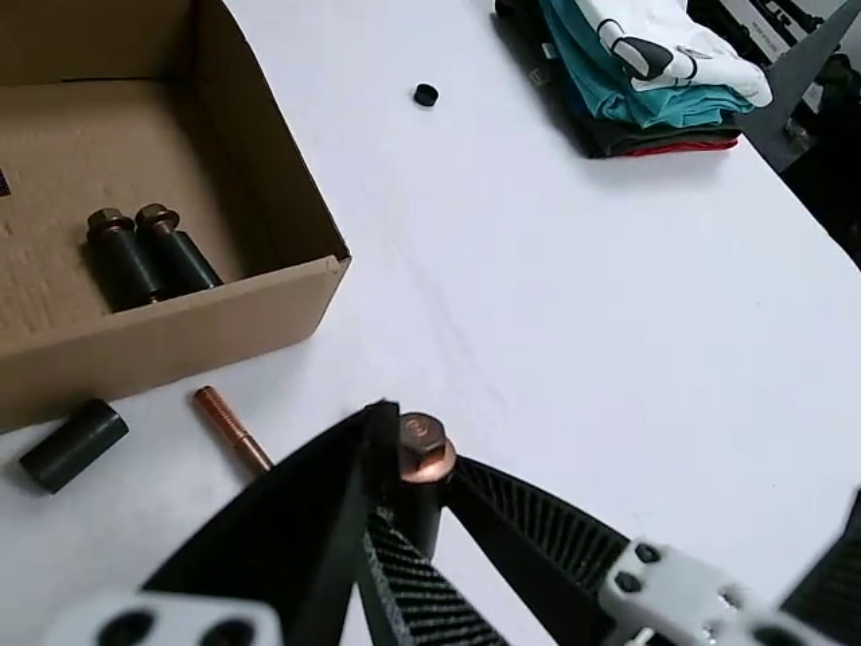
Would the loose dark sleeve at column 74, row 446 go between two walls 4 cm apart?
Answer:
yes
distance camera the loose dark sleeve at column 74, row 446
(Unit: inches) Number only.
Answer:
8.9
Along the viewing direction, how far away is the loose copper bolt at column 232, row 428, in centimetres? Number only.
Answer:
25.5
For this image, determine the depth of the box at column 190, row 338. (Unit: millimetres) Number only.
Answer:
236
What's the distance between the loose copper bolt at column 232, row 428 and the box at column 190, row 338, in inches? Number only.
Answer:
1.7
